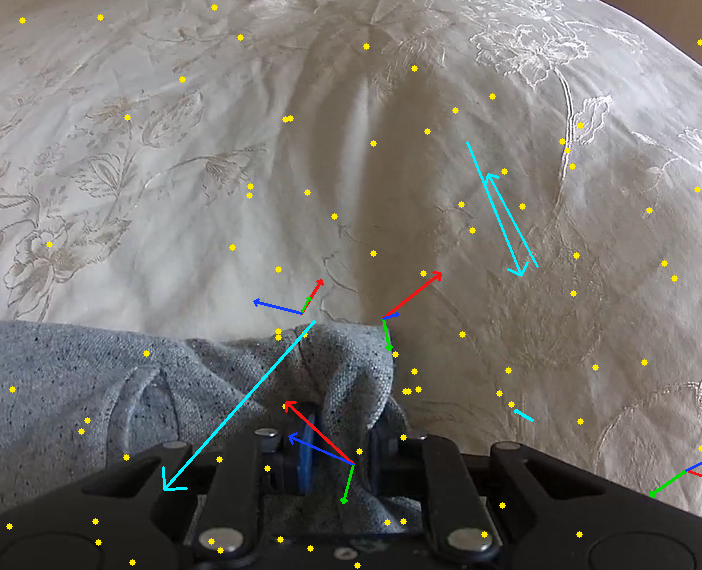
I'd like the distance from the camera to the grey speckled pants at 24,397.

0.128 meters

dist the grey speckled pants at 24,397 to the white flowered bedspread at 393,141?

0.213 meters

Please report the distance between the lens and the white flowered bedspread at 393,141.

0.214 meters

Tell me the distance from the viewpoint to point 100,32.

0.469 meters

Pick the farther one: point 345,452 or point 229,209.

point 229,209

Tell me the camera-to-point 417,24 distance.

0.256 meters

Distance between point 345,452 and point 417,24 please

0.278 meters

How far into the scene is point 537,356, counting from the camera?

0.141 meters

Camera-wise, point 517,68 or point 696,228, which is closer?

point 696,228

